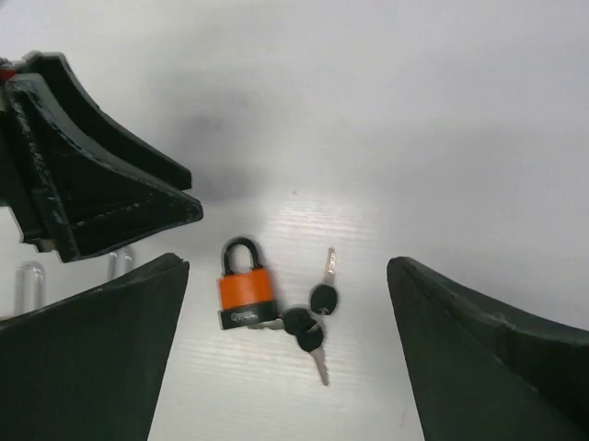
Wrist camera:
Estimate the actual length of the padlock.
Around 7.3 cm.
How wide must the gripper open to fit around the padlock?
Around 4.4 cm.
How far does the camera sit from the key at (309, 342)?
Around 28.4 cm.
